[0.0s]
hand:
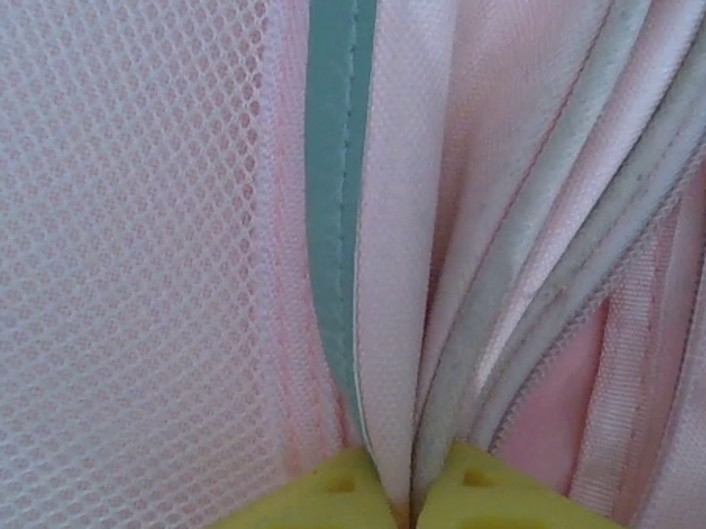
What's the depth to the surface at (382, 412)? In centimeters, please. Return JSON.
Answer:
{"result_cm": 9.0}
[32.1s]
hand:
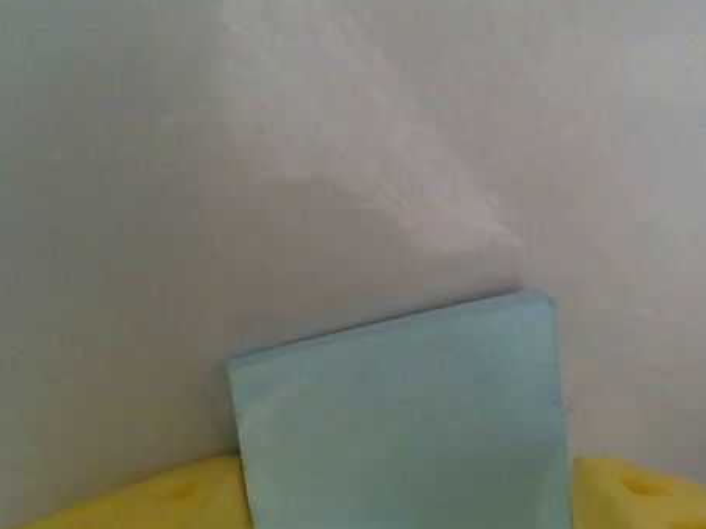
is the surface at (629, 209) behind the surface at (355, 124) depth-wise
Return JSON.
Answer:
{"result": true}
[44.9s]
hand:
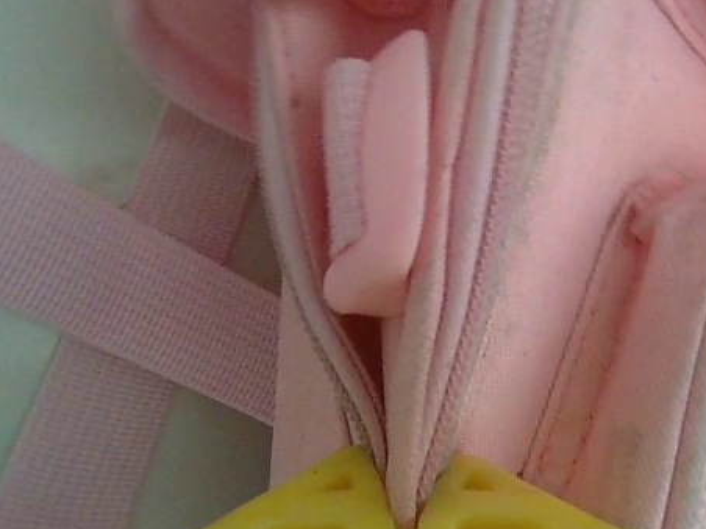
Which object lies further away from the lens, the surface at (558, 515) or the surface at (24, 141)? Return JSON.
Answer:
{"result": "surface at (24, 141)"}
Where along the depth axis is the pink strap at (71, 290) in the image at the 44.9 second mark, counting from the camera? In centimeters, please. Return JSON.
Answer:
{"result_cm": 12.2}
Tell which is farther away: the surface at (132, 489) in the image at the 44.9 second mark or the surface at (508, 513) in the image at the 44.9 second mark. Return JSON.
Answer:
{"result": "surface at (132, 489) in the image at the 44.9 second mark"}
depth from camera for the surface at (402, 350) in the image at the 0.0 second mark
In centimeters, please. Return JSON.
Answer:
{"result_cm": 9.0}
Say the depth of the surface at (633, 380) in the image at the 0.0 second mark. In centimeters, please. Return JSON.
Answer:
{"result_cm": 12.4}
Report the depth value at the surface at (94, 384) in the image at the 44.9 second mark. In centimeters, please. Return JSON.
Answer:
{"result_cm": 12.5}
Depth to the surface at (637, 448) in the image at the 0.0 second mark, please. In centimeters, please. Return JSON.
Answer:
{"result_cm": 12.6}
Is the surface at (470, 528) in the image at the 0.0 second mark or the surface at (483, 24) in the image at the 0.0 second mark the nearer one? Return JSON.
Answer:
{"result": "surface at (470, 528) in the image at the 0.0 second mark"}
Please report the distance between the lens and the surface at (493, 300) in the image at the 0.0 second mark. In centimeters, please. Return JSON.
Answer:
{"result_cm": 9.3}
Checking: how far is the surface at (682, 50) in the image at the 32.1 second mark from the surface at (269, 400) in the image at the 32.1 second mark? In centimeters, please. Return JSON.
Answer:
{"result_cm": 8.6}
